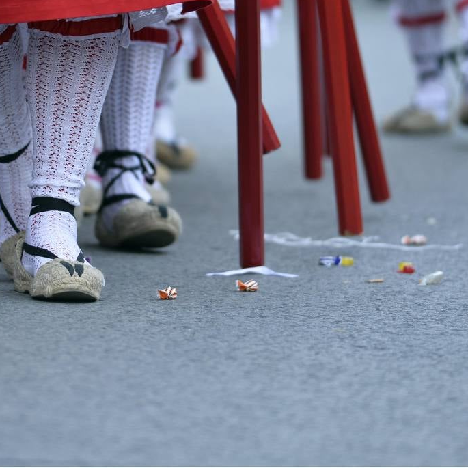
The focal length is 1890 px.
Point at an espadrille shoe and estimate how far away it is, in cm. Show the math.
Pixel: (139, 225)
Opposite edges: (95, 229), (181, 223)
Size in pixels = sqrt((181 - 95)^2 + (229 - 223)^2) = 86 px
Real size ≈ 12.9 cm
Distance from the camera = focal length * real size / size in pixels = 1890 * 12.9 / 86 = 283.5 cm
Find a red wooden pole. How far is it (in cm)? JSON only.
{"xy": [307, 29], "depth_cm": 317.3}
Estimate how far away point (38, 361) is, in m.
2.230
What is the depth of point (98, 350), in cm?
227.9
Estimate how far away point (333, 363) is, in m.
2.253
